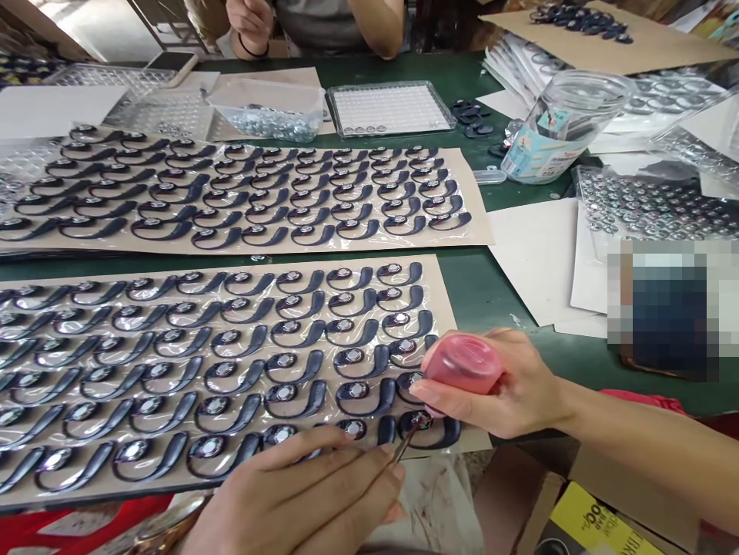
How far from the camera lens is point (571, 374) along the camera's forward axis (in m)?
0.22

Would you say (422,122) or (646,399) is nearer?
(646,399)

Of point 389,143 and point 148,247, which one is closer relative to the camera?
point 148,247

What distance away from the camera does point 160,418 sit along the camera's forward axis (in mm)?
225

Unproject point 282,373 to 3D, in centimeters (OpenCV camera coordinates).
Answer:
(-8.0, 12.0, 23.7)

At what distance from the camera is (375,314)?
0.26 metres

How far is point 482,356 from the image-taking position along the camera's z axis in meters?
0.13

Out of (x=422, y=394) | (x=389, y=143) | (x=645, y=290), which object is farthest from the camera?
(x=389, y=143)

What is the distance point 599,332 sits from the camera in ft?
0.79

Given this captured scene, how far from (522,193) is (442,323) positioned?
0.981 ft

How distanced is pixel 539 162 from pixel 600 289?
0.24m

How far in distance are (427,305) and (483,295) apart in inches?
2.67

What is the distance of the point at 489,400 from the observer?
13.5 centimetres

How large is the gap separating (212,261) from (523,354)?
0.34 metres

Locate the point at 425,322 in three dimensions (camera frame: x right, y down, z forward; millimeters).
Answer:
(60, 63, 248)

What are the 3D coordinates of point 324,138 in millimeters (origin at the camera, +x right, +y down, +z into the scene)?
(-81, -342, 450)

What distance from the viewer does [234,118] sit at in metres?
0.42

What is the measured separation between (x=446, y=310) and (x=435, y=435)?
14.3cm

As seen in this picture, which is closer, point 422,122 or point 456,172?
point 456,172

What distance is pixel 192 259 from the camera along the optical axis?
0.998 feet

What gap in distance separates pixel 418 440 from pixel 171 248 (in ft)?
1.19

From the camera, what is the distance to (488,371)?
12.6cm

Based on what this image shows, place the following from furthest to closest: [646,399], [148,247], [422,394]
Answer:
[148,247] → [646,399] → [422,394]
